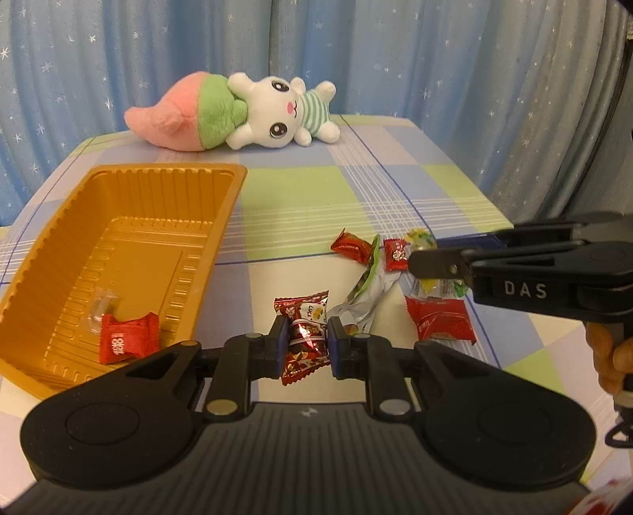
> how far is it the checked tablecloth at (312, 197) to the orange tray at (131, 253)
Answer in centimetres. Answer in a sentence.
The distance from the checked tablecloth at (312, 197) to the orange tray at (131, 253) is 23.2 cm.
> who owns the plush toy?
can't tell from the photo
> Work out which of the checked tablecloth at (312, 197) and the orange tray at (131, 253) is closer to the camera. Answer in a sentence.
Depth-wise, of the checked tablecloth at (312, 197) and the orange tray at (131, 253), the nearer is the orange tray.
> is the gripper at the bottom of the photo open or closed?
it's open, with a gap between its two fingers.
> Checking: how far is the red packet at (129, 344) from my camera right now (centimetres)? Answer in a sentence.
Looking through the camera, the red packet at (129, 344) is about 19.6 cm away.
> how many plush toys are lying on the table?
there is one plush toy on the table.
> Give me the depth of pixel (240, 327). Answer in centimetres. Answer in a sentence.
Relative to the camera, pixel (240, 327) sits at a depth of 24.5 cm.
